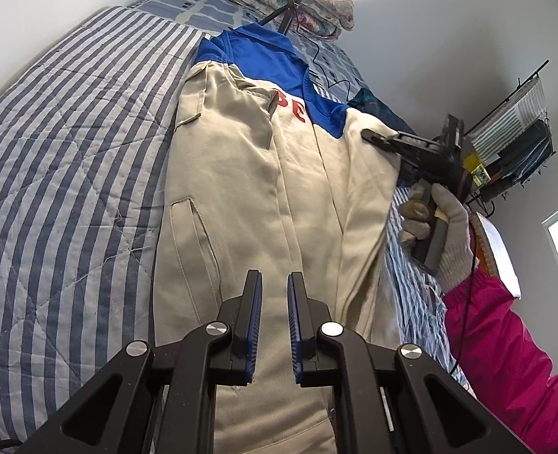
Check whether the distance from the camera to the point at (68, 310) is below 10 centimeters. no
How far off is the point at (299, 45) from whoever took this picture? approximately 90.7 centimeters
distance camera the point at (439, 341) approximately 41.8 centimeters
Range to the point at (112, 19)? approximately 31.2 centimeters
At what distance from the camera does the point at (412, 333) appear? approximately 37.2 centimeters
